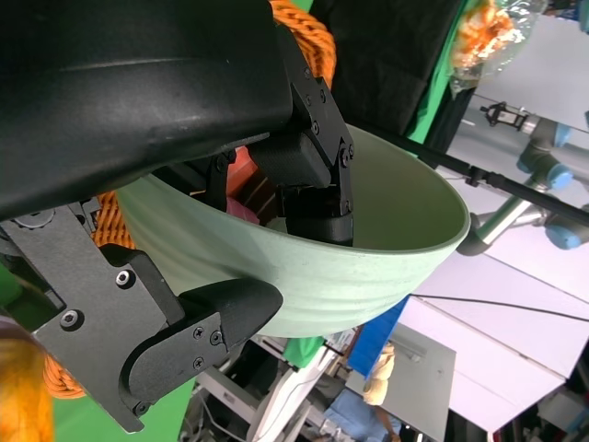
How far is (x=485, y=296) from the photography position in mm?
1865

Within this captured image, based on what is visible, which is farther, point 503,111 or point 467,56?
point 503,111

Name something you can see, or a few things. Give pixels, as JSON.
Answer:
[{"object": "bowl", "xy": [368, 267]}, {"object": "cake", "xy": [244, 184]}]

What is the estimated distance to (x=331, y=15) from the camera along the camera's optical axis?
29.61 inches

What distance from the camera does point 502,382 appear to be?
1941 millimetres

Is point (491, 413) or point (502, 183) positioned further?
point (491, 413)

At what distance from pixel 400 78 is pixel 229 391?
1154 millimetres

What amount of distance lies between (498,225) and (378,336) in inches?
24.58

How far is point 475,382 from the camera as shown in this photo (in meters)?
2.02

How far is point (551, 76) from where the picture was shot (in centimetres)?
138.8

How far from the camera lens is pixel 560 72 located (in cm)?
136.7

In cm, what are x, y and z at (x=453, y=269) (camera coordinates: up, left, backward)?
(-25.3, -80.4, -190.9)

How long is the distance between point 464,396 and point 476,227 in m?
1.31

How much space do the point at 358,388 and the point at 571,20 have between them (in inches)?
59.54

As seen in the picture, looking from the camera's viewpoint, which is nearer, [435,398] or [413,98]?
[413,98]

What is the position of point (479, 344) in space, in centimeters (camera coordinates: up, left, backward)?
(-66.6, -96.4, -193.4)

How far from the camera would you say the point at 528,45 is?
4.545 feet

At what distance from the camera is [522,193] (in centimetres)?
67.0
